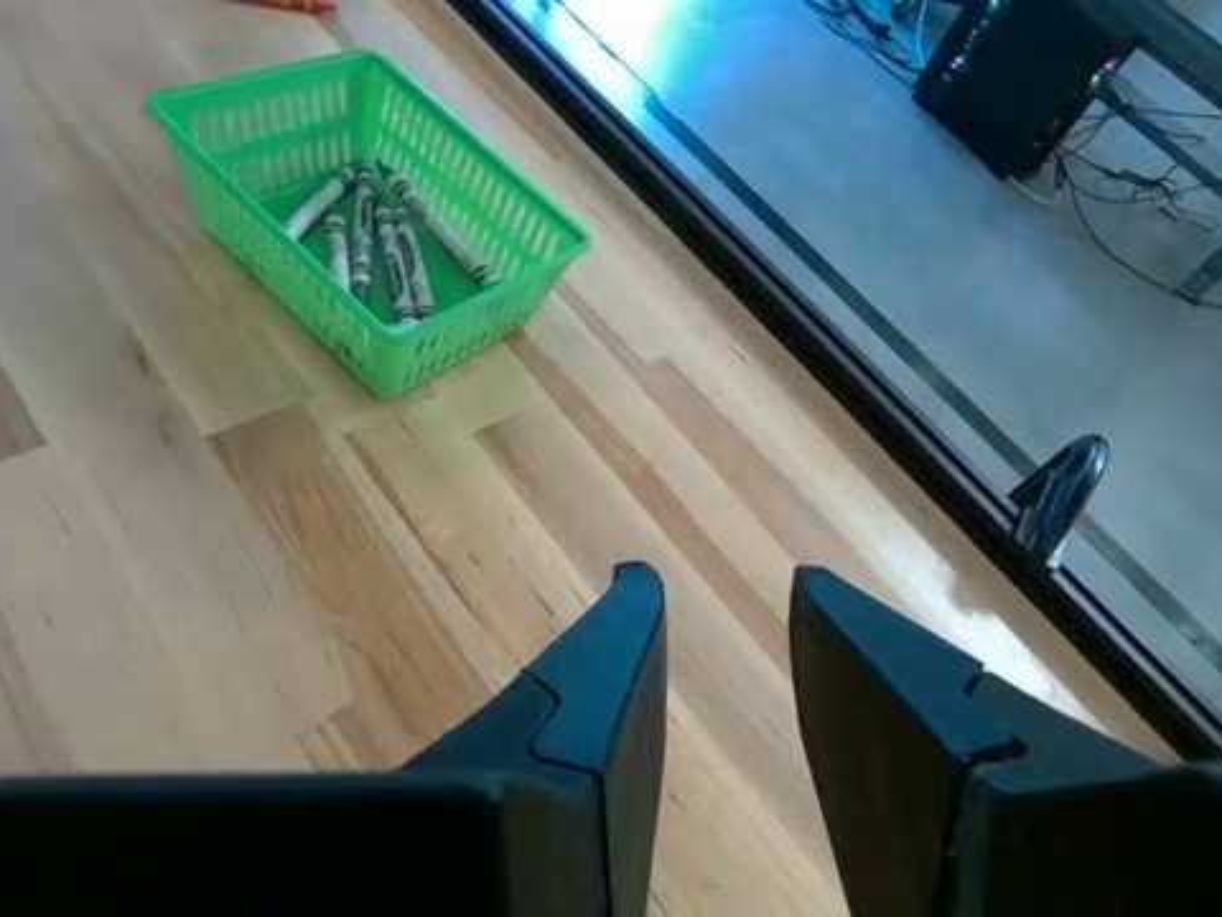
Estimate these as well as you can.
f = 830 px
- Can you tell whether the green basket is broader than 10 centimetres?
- Yes.
